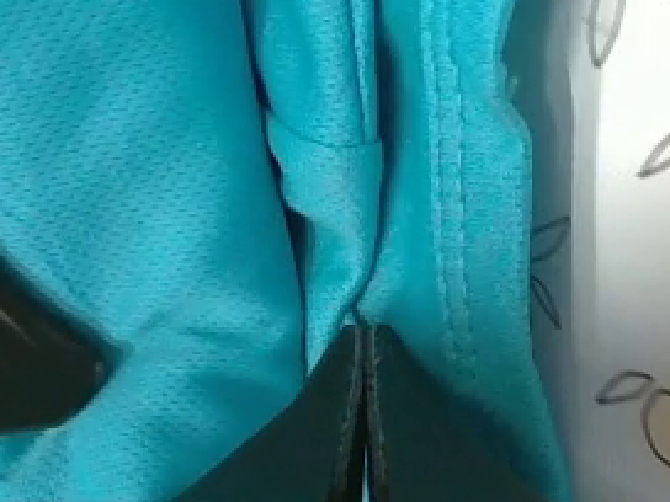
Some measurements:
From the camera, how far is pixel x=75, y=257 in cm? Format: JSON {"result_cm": 14.2}
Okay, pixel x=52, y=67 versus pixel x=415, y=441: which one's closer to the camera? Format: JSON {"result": "pixel x=415, y=441"}
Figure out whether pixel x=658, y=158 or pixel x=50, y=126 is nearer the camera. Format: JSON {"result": "pixel x=658, y=158"}
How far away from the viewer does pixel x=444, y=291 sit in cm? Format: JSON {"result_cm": 12.2}
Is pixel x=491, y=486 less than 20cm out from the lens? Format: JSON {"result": true}
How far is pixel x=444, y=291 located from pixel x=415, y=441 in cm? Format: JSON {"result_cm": 2.9}
